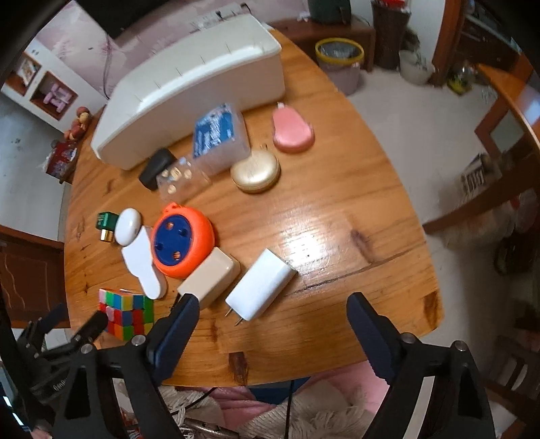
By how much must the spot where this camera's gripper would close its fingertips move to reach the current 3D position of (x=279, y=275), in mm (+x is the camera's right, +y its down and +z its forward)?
(3, -10, 23)

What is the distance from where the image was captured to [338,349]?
17.1 centimetres

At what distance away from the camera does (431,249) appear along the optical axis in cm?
72.9

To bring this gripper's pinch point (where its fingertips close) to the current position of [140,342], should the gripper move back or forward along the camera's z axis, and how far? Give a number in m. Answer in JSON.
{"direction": "back", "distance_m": 0.064}

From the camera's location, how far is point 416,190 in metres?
0.783

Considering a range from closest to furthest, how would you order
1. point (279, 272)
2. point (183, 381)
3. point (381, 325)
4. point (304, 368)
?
1. point (381, 325)
2. point (279, 272)
3. point (304, 368)
4. point (183, 381)

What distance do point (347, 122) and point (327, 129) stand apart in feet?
0.092

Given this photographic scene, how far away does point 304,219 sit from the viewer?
20.2cm

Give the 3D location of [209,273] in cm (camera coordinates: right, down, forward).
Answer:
(-5.5, 2.9, 17.2)

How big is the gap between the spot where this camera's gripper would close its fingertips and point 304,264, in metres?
0.072

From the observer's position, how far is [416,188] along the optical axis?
0.785 meters

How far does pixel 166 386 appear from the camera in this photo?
196 millimetres

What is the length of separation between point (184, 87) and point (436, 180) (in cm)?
107.8

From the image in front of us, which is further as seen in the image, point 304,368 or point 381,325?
point 304,368

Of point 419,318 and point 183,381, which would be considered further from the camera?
point 183,381

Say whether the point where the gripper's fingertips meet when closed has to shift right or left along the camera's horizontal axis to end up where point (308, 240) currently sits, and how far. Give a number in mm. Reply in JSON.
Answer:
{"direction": "right", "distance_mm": 32}

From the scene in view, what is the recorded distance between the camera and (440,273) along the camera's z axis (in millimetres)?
701

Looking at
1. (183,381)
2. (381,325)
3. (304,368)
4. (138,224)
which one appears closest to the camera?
(381,325)

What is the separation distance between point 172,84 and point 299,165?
361mm

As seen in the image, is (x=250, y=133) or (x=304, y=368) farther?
(x=250, y=133)

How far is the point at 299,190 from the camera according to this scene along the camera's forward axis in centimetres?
21.0

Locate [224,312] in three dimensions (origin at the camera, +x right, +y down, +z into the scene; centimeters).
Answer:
(-5.1, 7.5, 20.1)

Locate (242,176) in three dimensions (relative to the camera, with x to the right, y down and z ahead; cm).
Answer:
(-3.2, -6.5, 20.8)

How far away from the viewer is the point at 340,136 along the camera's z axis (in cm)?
21.3

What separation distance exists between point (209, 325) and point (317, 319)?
111 mm

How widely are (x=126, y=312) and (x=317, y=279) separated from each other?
20.6cm

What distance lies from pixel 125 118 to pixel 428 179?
3.777ft
